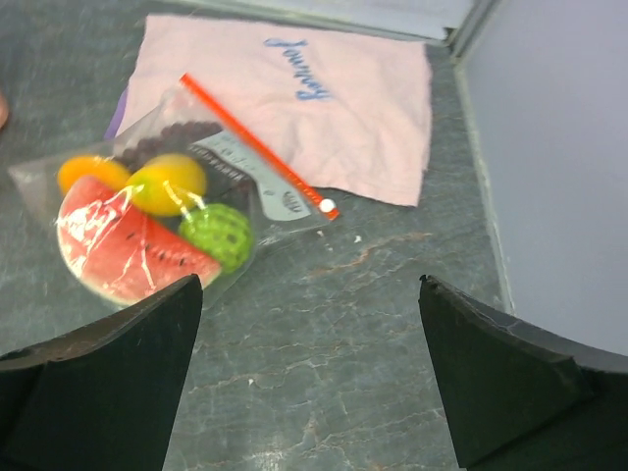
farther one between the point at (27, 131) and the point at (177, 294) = point at (27, 131)
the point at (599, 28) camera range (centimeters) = 41.1
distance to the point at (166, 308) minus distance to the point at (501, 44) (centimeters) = -46.1
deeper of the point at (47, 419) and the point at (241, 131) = point at (241, 131)
